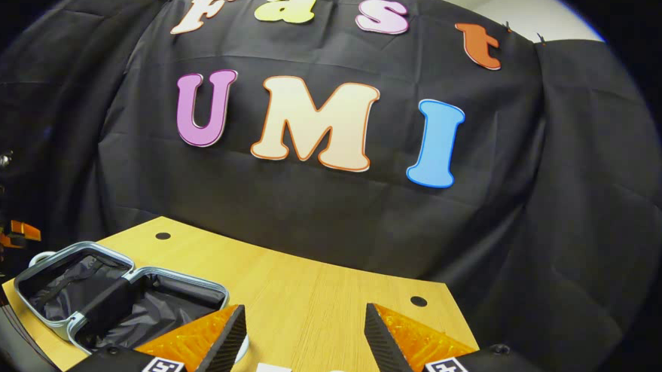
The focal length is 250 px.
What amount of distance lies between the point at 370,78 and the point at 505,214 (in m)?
0.764

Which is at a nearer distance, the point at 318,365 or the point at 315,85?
the point at 318,365

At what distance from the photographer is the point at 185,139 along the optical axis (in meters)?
0.785

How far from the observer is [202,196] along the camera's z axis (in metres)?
0.823

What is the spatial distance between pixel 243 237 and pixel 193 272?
0.293m

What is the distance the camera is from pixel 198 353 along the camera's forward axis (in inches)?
2.75

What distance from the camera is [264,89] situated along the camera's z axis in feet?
2.514

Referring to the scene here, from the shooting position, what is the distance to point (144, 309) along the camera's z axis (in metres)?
0.339

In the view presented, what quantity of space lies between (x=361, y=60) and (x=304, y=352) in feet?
3.224

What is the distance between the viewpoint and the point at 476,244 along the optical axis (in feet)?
2.570

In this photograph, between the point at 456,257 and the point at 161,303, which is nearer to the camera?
the point at 161,303

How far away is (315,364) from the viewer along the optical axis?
0.347 meters

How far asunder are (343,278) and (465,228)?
490 mm

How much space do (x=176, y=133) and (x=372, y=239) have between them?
0.870 m

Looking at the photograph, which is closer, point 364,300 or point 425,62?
point 364,300

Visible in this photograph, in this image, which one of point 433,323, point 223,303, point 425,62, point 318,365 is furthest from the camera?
point 425,62

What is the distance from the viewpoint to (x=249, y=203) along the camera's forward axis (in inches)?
32.23

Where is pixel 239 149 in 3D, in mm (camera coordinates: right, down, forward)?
(-317, -150, 794)

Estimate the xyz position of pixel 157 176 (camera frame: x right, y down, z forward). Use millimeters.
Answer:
(-712, -64, 817)

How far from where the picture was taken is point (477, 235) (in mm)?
780

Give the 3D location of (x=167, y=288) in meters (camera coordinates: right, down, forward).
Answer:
(-0.369, 0.258, 0.408)

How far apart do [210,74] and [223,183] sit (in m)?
0.492

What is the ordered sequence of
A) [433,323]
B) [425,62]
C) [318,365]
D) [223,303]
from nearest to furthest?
[318,365]
[223,303]
[433,323]
[425,62]
